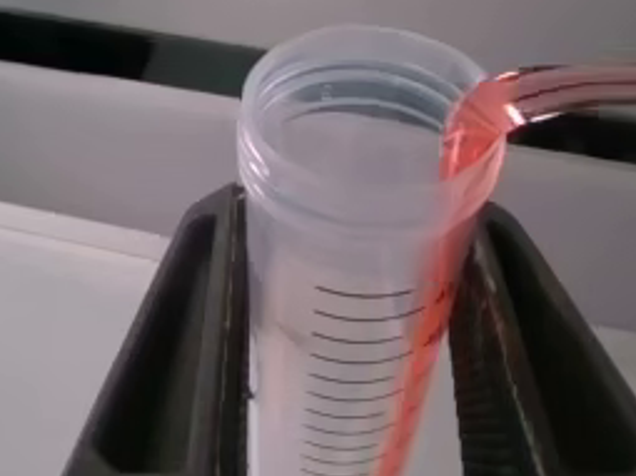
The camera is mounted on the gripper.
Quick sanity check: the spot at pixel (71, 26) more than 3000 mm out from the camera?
no
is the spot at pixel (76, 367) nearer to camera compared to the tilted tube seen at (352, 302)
no
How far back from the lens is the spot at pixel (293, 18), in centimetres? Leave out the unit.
150
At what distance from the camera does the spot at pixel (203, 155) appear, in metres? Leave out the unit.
1.10
